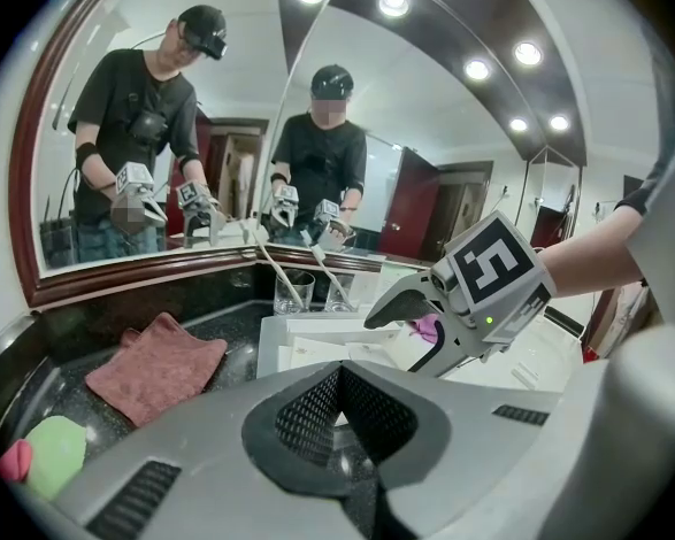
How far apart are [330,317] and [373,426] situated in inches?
9.39

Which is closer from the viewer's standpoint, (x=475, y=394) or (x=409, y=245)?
(x=475, y=394)

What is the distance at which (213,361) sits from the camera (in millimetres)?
191

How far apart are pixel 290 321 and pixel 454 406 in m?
0.248

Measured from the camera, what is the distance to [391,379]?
0.072 metres

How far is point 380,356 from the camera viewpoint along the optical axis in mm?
230

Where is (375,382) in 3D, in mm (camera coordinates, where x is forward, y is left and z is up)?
(72, -18, -53)

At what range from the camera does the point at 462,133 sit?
1.198m

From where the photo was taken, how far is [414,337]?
0.379 meters

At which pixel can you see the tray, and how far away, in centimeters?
(277,337), 24.2 centimeters

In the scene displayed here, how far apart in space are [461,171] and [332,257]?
2.044 m

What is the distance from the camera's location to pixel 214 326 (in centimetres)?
26.5

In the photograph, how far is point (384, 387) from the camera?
2.61 inches

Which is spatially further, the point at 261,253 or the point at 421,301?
the point at 261,253

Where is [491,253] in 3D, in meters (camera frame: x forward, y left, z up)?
(0.104, -0.115, 0.013)

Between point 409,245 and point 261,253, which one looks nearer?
point 261,253

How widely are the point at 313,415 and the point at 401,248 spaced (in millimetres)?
2047

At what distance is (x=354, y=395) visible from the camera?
3.24 inches
